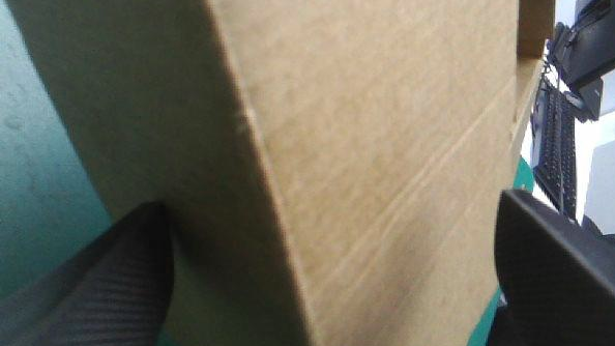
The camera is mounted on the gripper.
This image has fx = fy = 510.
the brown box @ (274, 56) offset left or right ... 1.1cm to the left.
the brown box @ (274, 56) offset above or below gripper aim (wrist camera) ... 4.8cm up.
